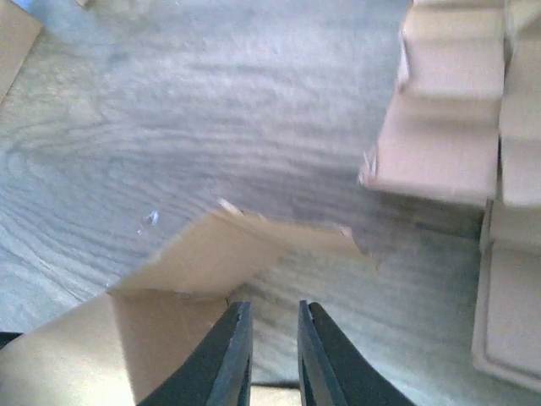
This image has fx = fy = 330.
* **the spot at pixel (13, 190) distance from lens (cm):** 37
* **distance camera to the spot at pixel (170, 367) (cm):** 13
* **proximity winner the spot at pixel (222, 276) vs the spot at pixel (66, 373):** spot at pixel (66, 373)
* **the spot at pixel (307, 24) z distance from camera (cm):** 26
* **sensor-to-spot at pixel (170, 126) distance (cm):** 29
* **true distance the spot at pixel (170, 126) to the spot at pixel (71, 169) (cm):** 13
